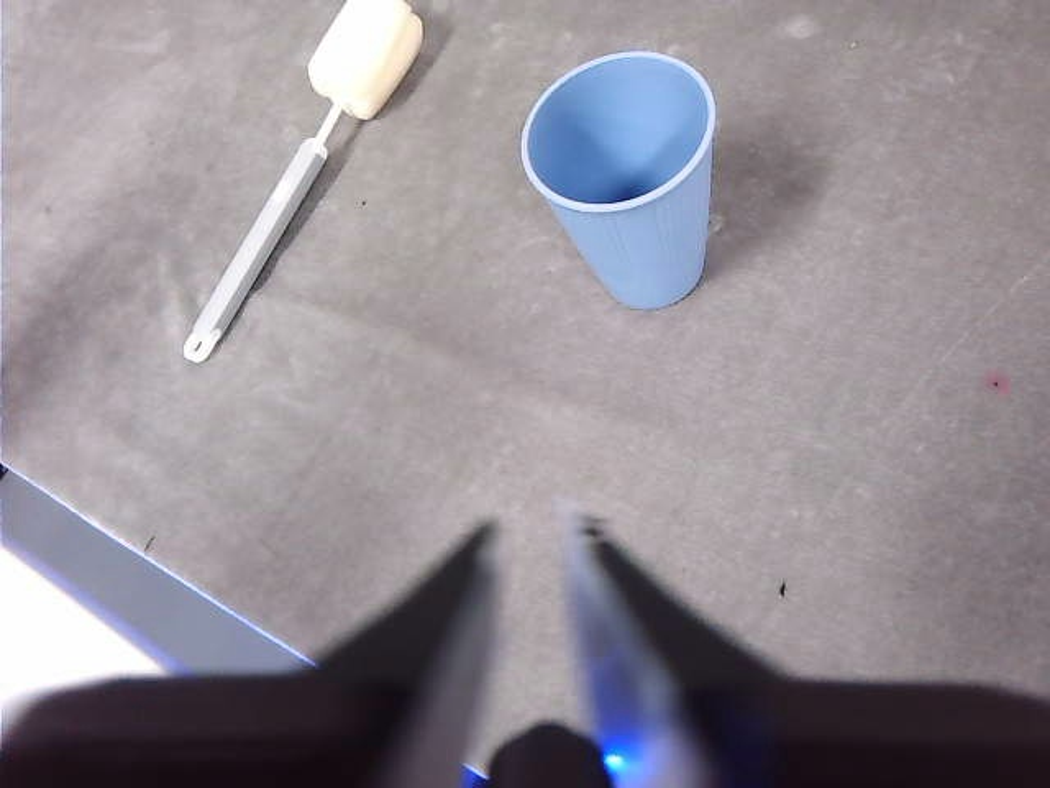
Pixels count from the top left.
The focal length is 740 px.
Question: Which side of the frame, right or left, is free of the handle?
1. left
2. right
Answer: 2

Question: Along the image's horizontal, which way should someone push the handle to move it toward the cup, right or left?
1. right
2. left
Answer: 1

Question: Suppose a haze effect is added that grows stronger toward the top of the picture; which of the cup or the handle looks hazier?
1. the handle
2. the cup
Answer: 2

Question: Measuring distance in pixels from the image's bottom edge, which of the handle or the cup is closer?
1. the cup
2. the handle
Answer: 2

